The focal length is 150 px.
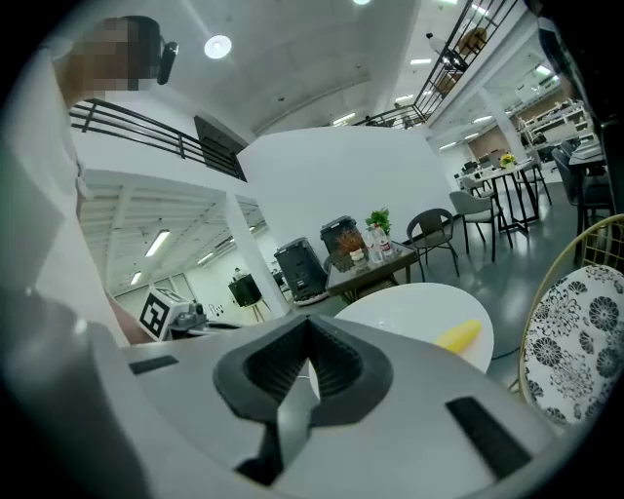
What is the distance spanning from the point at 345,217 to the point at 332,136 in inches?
71.94

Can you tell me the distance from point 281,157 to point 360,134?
1710 mm

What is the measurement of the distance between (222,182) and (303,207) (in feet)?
5.17

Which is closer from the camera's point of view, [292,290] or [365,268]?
[365,268]

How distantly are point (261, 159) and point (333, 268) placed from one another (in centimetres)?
303.7

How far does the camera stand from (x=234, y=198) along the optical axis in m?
2.46

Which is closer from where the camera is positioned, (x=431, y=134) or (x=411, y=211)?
(x=411, y=211)

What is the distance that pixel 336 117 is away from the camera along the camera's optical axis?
4.93 metres

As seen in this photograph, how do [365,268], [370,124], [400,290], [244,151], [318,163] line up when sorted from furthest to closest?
[370,124]
[244,151]
[318,163]
[365,268]
[400,290]

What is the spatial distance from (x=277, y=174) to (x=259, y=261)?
1.87m

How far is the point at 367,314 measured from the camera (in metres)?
0.49

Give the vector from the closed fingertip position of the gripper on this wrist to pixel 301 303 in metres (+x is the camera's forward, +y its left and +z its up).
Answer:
(2.280, 0.159, -0.918)

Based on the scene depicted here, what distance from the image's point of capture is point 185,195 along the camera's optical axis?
2.02 m

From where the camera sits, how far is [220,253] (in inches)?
208.77

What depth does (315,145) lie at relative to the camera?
8.843 ft

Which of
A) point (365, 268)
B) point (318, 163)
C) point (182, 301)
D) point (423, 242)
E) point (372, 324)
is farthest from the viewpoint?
point (318, 163)

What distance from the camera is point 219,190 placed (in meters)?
2.15

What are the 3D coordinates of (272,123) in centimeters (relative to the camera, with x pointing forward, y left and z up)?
(470.7, 152.5, 478.6)

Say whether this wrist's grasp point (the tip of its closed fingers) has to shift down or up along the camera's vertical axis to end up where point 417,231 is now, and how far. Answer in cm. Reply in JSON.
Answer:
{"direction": "up", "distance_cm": 30.8}

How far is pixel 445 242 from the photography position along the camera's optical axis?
123.6 centimetres

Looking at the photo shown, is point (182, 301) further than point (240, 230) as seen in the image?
No

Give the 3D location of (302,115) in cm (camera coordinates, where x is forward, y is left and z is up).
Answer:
(475.6, 35.3, 518.3)

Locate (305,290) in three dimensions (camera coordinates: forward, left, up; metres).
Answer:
(2.364, 0.098, -0.740)

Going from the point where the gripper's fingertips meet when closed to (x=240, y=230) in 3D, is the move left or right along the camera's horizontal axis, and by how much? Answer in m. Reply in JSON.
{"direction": "left", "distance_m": 1.192}

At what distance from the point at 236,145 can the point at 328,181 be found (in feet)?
12.62

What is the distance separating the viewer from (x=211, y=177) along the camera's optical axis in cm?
202.4

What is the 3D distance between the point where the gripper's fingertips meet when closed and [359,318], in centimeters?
47.1
